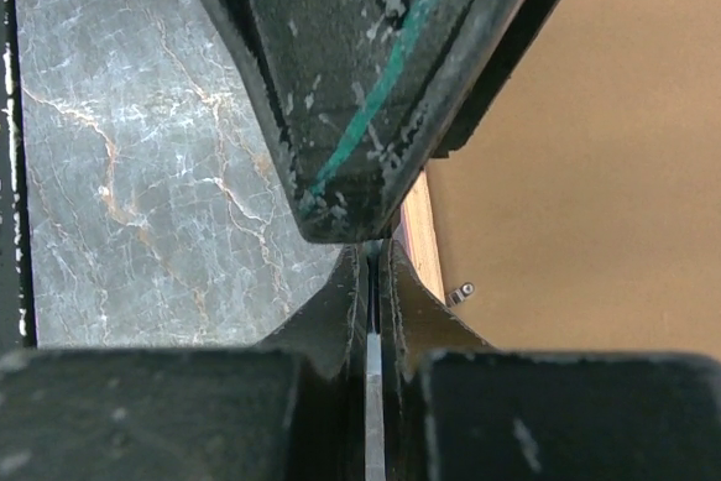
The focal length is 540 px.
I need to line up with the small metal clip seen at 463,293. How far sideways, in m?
0.049 meters to the right.
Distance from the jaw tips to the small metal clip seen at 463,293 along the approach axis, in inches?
2.8 inches.
